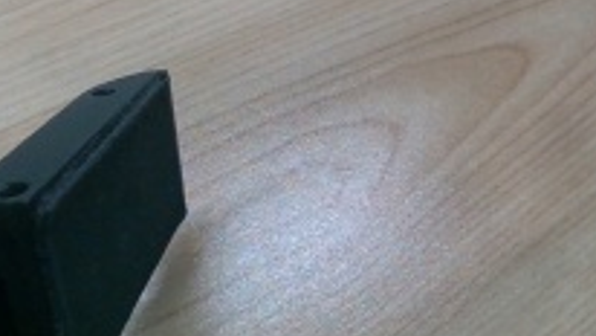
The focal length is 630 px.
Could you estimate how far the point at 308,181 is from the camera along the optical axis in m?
0.120

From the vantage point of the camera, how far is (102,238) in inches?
3.14

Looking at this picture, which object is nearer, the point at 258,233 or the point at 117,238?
the point at 117,238

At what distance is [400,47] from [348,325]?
0.061m

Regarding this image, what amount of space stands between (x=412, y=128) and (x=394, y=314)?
0.123 feet

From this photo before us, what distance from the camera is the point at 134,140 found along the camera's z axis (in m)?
0.086

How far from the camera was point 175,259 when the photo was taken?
0.114 meters

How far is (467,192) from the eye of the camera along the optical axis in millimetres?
119

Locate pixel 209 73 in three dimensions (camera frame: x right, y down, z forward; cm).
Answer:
(-1.8, -1.9, 13.2)

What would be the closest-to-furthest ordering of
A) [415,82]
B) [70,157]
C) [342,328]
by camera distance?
[70,157], [342,328], [415,82]

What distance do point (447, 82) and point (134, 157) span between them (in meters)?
0.071

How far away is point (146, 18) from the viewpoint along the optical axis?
0.139 meters

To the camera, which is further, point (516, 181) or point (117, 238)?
point (516, 181)

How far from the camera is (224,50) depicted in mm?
135

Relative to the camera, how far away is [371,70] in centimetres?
13.2

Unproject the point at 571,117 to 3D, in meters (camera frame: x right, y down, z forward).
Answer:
(0.058, -0.011, 0.126)

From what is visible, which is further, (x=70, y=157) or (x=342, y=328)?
(x=342, y=328)

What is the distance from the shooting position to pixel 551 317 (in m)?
0.107

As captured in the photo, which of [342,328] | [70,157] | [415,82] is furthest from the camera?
[415,82]

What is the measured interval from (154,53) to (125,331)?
0.056 meters

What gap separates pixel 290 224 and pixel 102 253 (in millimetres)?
43

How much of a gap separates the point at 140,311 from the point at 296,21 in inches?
2.66

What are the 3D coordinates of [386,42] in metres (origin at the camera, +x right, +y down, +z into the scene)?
(0.020, -0.028, 0.136)
